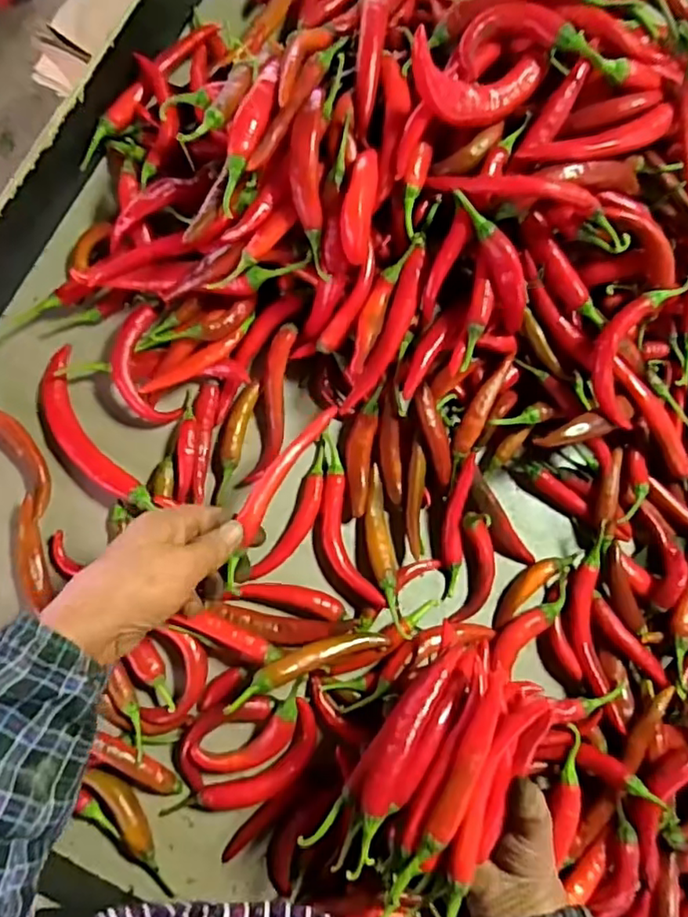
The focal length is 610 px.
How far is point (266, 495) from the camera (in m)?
0.39
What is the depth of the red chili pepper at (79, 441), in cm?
46.1
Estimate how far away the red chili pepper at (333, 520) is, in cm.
46.5
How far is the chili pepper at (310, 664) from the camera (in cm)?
42.2
